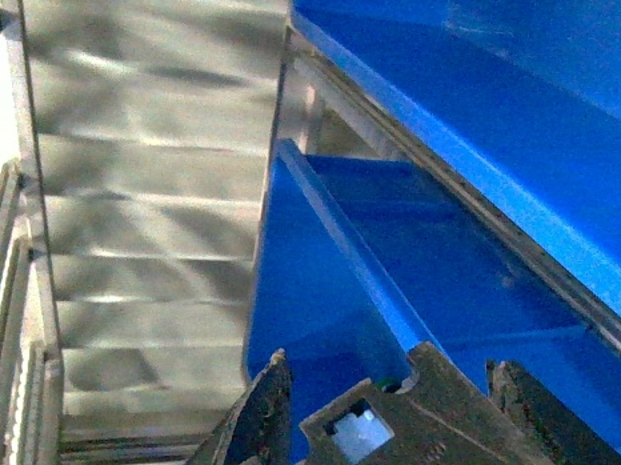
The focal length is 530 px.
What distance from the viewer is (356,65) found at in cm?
41.0

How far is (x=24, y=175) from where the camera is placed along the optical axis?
3.586 feet

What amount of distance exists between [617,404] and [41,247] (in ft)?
3.720

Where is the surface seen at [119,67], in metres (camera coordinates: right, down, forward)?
(-0.373, -0.323, 1.085)

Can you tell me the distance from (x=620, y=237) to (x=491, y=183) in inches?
2.66

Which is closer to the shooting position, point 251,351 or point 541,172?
point 541,172

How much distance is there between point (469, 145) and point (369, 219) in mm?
224

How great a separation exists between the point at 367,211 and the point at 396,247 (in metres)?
0.068

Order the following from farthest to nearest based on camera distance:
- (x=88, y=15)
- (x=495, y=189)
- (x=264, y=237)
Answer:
(x=88, y=15) → (x=264, y=237) → (x=495, y=189)

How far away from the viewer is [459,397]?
7.3 cm

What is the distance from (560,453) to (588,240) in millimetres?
160

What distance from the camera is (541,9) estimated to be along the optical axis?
451mm

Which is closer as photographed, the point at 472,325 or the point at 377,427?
the point at 377,427

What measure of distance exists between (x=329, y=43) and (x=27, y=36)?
801 mm

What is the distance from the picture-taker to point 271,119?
1.192 meters

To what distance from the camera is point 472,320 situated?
1.219 feet

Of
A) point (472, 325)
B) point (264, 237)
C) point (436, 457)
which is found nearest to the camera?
point (436, 457)

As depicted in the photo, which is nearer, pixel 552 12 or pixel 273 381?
pixel 273 381

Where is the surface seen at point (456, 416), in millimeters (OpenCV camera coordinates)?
(20, 26, 71)

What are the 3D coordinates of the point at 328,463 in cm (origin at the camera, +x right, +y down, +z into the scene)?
(0.2, 3.1, 6.9)

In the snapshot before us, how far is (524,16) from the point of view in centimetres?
47.0

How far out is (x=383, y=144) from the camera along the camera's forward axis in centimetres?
73.1

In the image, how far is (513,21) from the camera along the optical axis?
1.581 ft
